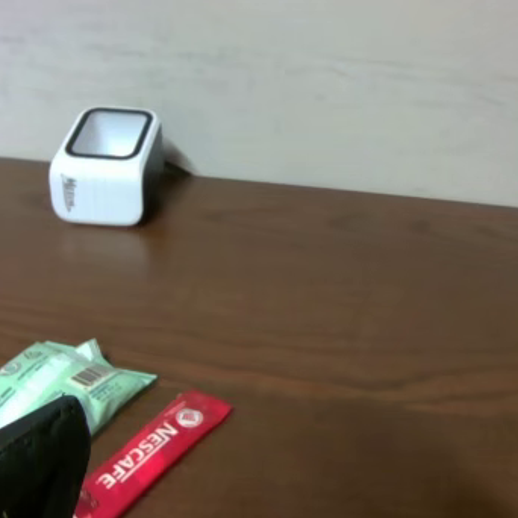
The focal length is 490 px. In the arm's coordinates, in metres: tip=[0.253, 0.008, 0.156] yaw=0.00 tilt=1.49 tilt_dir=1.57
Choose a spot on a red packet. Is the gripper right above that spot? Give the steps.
Red packet: pixel (115, 485)
Where the gripper would land: below the picture
Error right in the picture ~ -0.099 m
Error up in the picture ~ 0.092 m
Picture right, in the arm's axes = (cos(yaw), sin(yaw)) = (cos(0.00), sin(0.00)) = (1.000, 0.000)
Picture up, in the arm's axes = (-sin(yaw), cos(yaw)) = (0.000, 1.000)
Move = error right * picture right + error up * picture up = -0.099 * (1.000, 0.000) + 0.092 * (0.000, 1.000) = (-0.099, 0.092) m
New position = tip + move = (0.253, 0.008) + (-0.099, 0.092) = (0.154, 0.100) m
Distance to move = sqrt((-0.099)**2 + 0.092**2) = 0.135 m
Lined up (within 0.02 m)? 0.135 >= 0.02, so no
